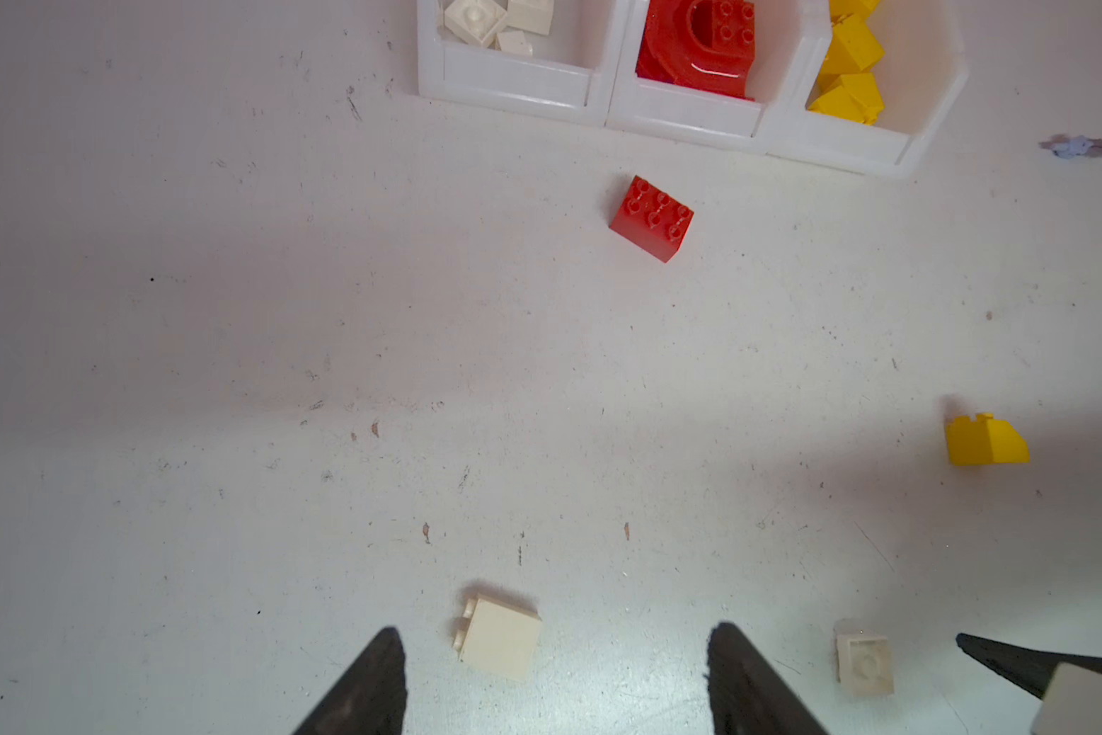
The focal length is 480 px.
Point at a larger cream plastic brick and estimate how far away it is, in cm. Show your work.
Location: (500, 636)
Opposite edges: (458, 623), (536, 649)
Size in pixels = √((536 - 458)² + (649 - 623)²) = 82 px
True size ≈ 4.5 cm
Distance from the camera = focal length · true size / size in pixels = 480 · 4.5 / 82 = 26.3 cm
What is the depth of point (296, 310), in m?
0.280
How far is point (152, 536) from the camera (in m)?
0.246
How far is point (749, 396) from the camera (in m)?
0.331
